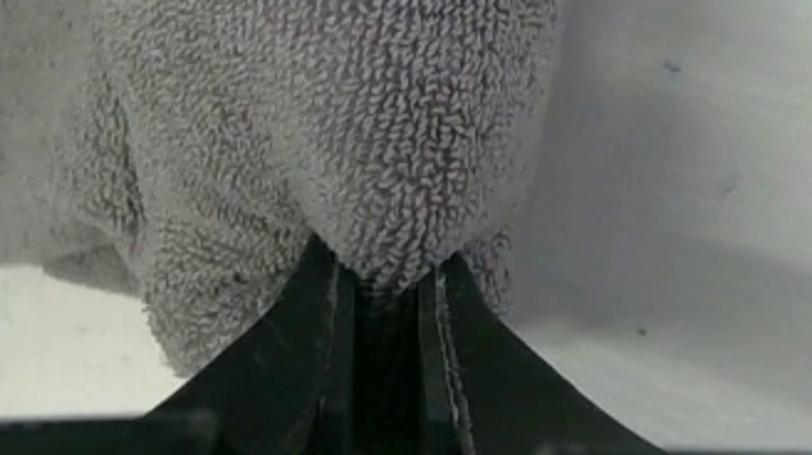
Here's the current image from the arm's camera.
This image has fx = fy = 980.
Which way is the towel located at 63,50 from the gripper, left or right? left
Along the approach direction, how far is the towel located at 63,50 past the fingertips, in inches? 2 inches
